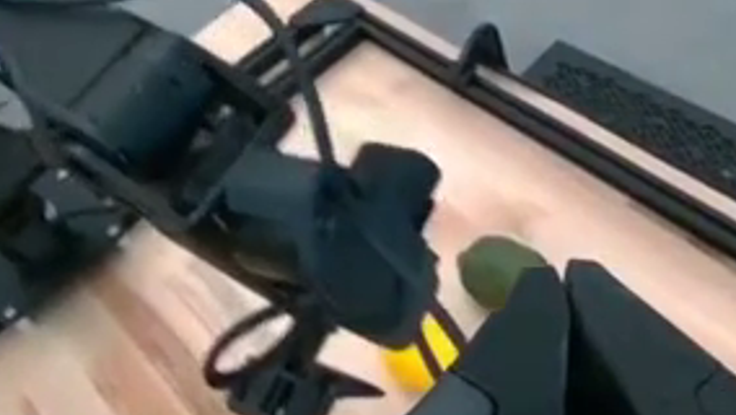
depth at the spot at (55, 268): 79.5 centimeters
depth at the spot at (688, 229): 63.5 centimeters
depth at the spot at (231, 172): 40.8 centimeters
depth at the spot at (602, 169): 68.6 centimeters
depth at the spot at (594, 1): 209.7 centimeters
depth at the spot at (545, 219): 68.5 centimeters
